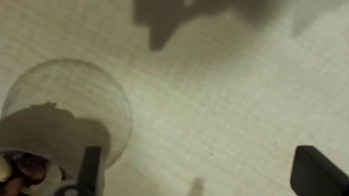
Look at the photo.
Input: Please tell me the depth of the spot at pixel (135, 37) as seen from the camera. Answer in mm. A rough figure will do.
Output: 247
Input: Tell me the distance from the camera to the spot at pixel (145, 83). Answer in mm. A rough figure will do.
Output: 256
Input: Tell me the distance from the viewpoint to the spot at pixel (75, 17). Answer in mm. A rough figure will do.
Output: 232
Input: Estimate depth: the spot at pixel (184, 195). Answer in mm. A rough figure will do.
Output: 286
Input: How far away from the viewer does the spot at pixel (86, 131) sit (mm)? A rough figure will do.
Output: 251
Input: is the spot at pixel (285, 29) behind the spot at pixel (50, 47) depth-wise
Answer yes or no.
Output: yes
